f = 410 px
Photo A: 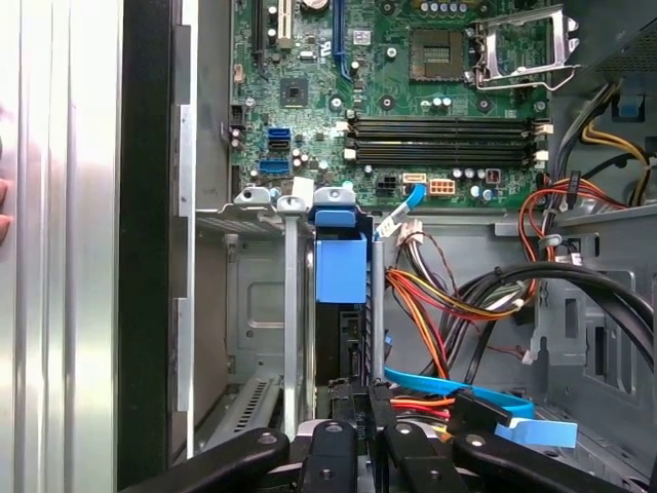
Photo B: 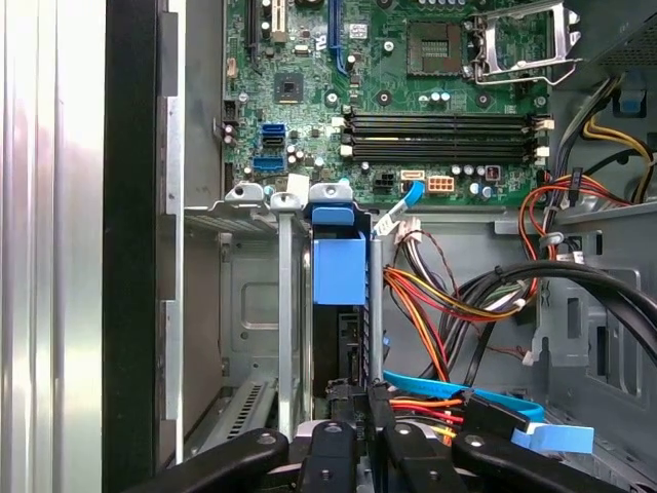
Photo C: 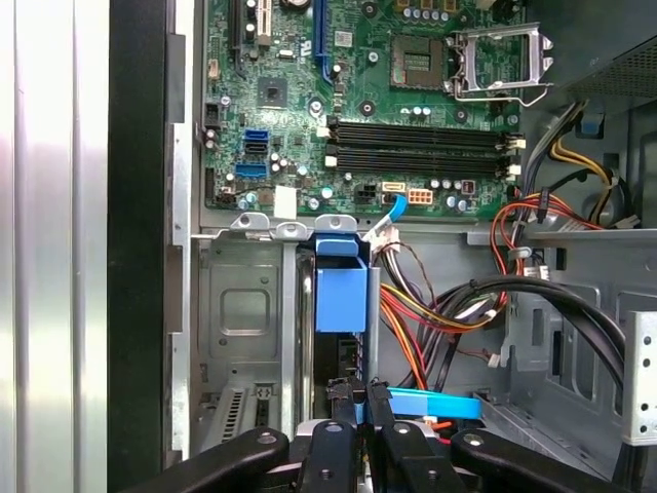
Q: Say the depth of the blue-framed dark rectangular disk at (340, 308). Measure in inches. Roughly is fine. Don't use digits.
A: Seven inches.
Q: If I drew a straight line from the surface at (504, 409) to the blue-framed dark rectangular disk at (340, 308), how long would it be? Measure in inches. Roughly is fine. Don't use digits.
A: Nine inches.
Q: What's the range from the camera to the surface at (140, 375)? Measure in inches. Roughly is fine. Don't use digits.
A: Six inches.
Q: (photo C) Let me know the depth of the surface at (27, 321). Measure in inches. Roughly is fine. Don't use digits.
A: Five inches.
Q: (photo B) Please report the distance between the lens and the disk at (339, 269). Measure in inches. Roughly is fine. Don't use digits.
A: Six inches.
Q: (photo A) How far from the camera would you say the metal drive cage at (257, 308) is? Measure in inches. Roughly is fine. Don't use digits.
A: Thirteen inches.
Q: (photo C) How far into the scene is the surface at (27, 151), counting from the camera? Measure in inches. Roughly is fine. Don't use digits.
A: Five inches.
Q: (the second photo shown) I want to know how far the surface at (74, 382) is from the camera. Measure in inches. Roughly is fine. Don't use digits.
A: Thirteen inches.
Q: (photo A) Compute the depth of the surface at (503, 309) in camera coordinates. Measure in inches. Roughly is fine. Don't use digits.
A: Ten inches.
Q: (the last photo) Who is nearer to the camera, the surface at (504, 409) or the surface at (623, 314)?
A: The surface at (623, 314).
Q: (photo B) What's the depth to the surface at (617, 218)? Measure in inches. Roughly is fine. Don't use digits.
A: Nine inches.
